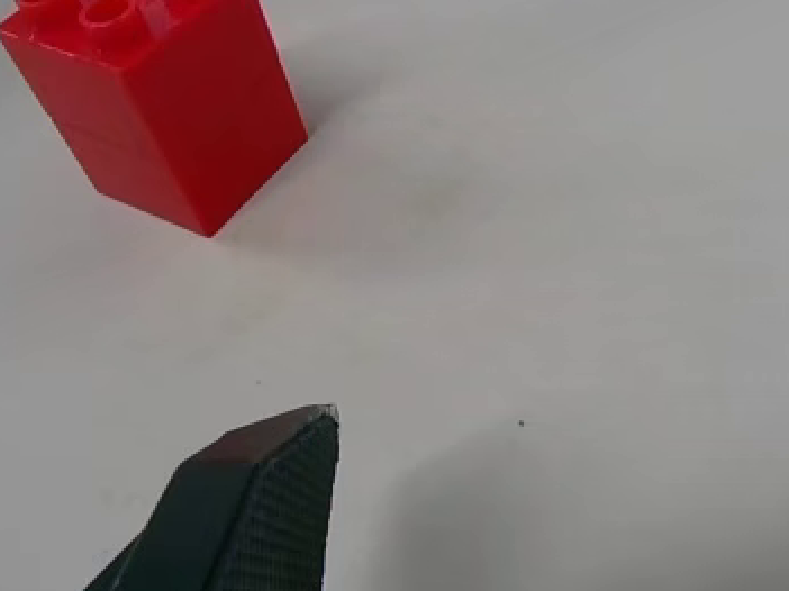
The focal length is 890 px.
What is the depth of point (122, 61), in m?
0.13
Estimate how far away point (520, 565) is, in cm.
11.3
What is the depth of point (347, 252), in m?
0.15
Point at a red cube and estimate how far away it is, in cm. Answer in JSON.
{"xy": [147, 50], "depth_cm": 13.4}
